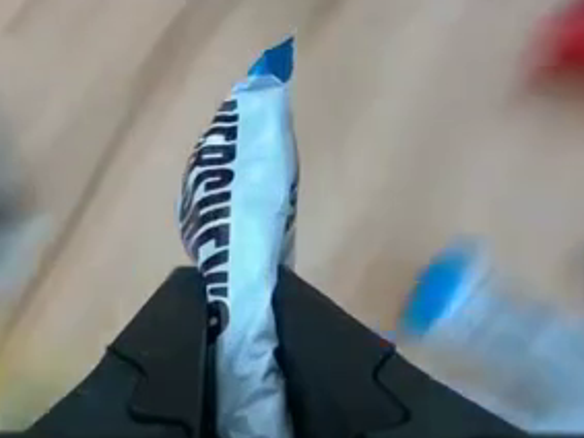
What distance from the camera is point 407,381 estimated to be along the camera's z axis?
2.87 inches

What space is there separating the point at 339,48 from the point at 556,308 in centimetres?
14.7

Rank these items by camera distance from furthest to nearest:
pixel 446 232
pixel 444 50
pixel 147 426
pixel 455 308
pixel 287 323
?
pixel 444 50 → pixel 446 232 → pixel 455 308 → pixel 287 323 → pixel 147 426

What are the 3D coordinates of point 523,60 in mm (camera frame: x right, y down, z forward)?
(109, -77, 343)

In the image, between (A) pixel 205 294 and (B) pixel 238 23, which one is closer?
(A) pixel 205 294

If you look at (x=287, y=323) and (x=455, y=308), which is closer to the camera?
(x=287, y=323)

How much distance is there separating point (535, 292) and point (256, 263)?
0.237m

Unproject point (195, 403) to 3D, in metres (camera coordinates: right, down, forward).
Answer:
(-0.009, 0.018, 0.064)

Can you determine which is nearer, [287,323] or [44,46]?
[287,323]

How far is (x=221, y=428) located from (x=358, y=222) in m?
0.224

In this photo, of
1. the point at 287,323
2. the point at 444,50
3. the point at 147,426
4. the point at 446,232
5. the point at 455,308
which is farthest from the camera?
the point at 444,50

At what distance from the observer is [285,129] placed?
112 millimetres

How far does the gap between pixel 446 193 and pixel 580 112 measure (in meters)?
0.083

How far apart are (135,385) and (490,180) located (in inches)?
10.81

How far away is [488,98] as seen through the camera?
13.08 inches

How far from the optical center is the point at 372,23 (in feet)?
1.089

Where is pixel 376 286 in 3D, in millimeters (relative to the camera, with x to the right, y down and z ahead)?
(34, 28, 292)

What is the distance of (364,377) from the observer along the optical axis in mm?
72

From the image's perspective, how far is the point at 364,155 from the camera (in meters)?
0.309

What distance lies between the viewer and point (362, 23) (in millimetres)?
331

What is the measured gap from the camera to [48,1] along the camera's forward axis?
0.976ft

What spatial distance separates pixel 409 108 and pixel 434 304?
9.4 centimetres

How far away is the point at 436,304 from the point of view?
0.927 feet
